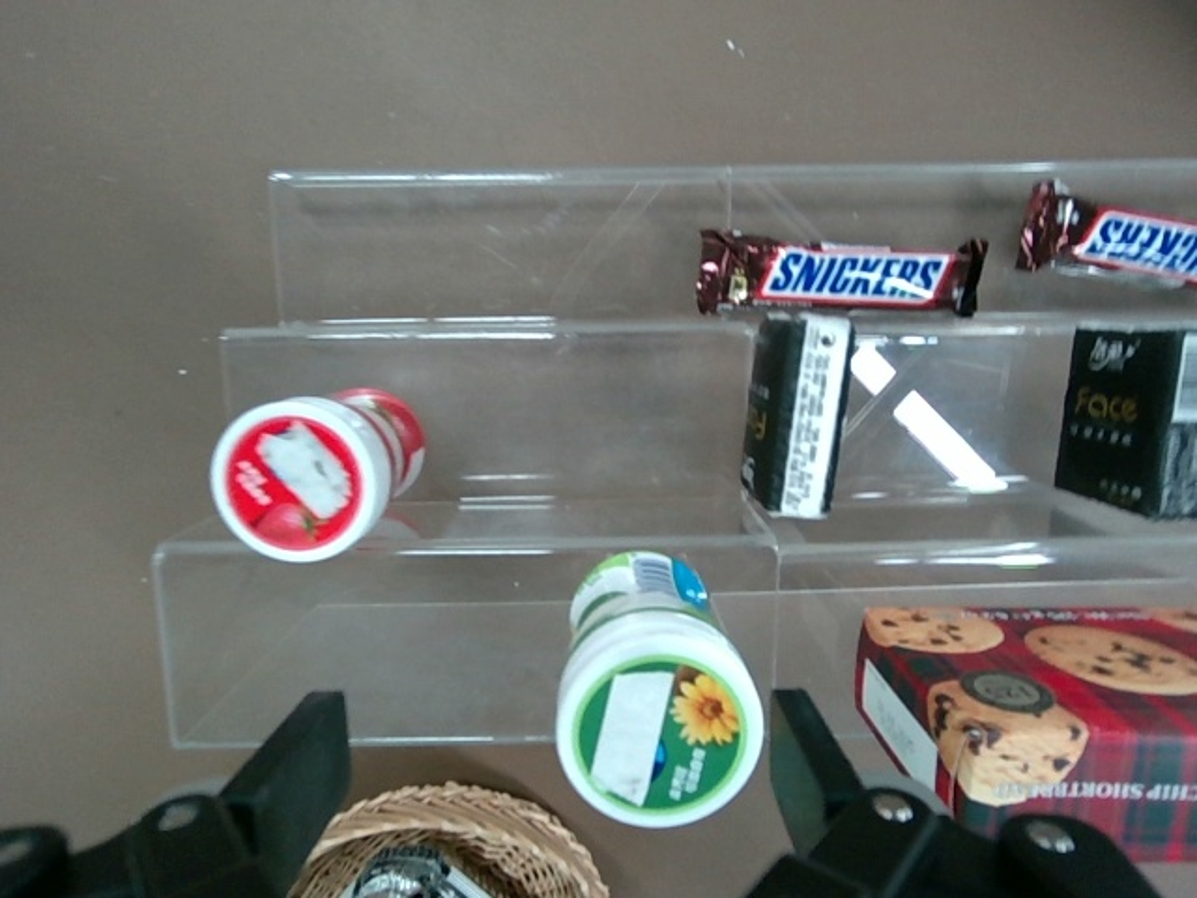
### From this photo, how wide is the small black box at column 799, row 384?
1.5 inches

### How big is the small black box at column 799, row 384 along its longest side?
2.9 inches

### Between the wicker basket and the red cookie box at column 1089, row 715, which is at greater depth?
the wicker basket

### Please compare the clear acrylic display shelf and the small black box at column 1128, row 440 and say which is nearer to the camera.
the small black box

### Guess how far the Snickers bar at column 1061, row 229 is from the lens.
13.9 inches

